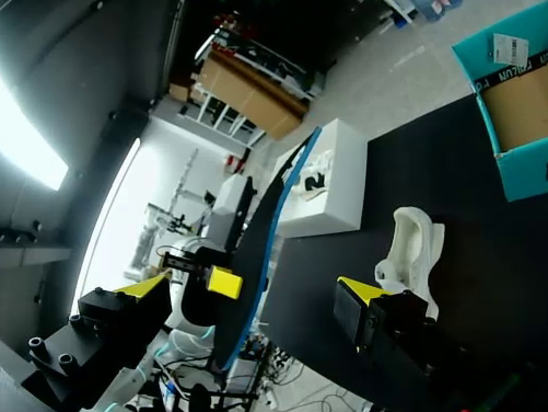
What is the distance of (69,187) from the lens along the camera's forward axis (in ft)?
10.610

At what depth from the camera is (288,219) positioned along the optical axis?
0.700m

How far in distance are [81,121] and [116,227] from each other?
2.297 meters

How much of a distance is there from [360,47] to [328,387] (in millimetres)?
3792

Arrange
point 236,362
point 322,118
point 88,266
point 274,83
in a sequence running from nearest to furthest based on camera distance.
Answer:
point 236,362 → point 322,118 → point 274,83 → point 88,266

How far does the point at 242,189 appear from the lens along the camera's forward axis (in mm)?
1838

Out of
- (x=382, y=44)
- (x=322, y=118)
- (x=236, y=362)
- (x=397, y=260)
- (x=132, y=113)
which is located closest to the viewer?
(x=397, y=260)

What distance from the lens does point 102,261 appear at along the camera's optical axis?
12.340ft

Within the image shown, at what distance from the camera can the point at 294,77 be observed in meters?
3.261

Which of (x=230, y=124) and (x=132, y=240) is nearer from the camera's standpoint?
(x=132, y=240)

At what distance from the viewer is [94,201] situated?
3825 millimetres

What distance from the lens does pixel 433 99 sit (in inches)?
52.31

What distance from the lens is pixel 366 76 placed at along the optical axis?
2243 mm

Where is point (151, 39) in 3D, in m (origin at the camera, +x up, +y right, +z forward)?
(2.913, -2.081, 2.858)

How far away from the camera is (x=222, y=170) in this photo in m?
5.190

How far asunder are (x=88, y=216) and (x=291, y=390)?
483.1cm

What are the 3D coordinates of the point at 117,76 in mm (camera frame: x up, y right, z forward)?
(2500, -2956, 3178)

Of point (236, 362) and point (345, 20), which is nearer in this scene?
point (236, 362)

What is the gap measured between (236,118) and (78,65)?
352.3cm

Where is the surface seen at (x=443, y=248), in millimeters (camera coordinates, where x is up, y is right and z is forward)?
(-86, 341, 367)

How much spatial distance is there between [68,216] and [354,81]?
18.800 feet

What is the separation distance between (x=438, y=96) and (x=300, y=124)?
240.6 centimetres

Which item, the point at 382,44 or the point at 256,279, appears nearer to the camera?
the point at 256,279
